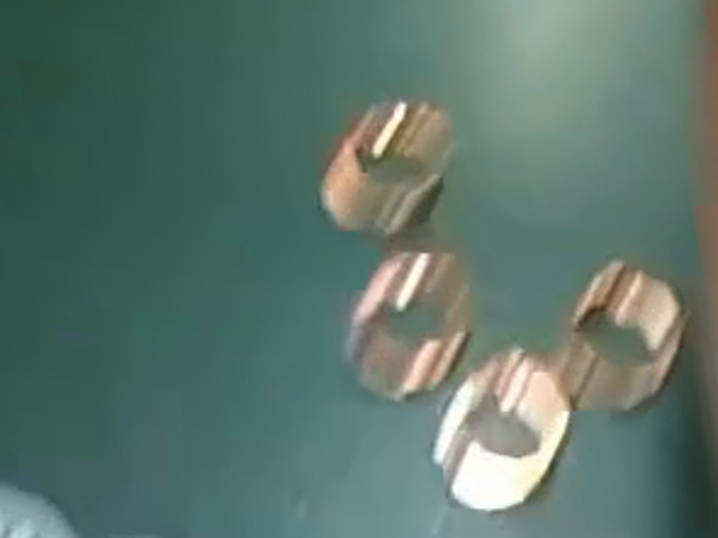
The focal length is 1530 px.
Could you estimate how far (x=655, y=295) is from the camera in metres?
0.356

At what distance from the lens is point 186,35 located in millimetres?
994

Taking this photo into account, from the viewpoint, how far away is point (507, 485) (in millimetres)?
344

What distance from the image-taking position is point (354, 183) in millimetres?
372

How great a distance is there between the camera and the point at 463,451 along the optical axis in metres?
0.348

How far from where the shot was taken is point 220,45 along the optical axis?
1002mm

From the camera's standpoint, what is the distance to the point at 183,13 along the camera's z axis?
98.1 centimetres

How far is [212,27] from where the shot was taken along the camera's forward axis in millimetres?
990

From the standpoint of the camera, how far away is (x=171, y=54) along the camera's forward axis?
1.008 meters
